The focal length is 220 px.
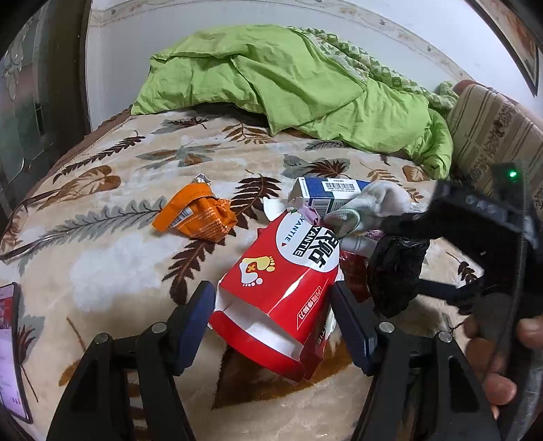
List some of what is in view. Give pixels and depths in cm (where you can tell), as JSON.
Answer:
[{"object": "grey-white sock", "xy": [371, 205], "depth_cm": 19.2}, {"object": "phone", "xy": [7, 345]}, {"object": "blue-and-white box", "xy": [326, 195], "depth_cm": 22.9}, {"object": "orange snack wrapper", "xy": [197, 219], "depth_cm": 19.7}, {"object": "bed", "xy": [99, 258], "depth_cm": 16.8}, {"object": "rumpled green quilt", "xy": [291, 80], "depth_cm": 43.6}]

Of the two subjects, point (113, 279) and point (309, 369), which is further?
point (113, 279)

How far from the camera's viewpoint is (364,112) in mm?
540

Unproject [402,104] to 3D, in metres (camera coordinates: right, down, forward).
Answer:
(0.422, -0.382, 0.528)

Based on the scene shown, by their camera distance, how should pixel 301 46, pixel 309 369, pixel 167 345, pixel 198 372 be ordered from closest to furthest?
1. pixel 167 345
2. pixel 309 369
3. pixel 198 372
4. pixel 301 46

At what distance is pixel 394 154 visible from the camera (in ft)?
1.988

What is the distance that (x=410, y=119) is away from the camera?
0.518 meters

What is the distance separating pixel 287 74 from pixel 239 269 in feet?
1.667

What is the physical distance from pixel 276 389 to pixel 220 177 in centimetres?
27.5

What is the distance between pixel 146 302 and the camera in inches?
5.90

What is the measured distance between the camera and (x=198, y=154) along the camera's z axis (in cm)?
35.8

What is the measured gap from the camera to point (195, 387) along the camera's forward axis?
0.355 ft

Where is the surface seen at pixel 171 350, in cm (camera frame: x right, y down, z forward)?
(-3.8, 4.8, 6.3)

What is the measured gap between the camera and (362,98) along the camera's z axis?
0.539 meters

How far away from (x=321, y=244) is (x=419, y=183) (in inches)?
19.98

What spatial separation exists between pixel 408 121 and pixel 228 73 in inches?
21.36

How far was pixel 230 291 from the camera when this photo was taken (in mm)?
108

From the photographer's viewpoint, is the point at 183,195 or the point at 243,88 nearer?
the point at 183,195
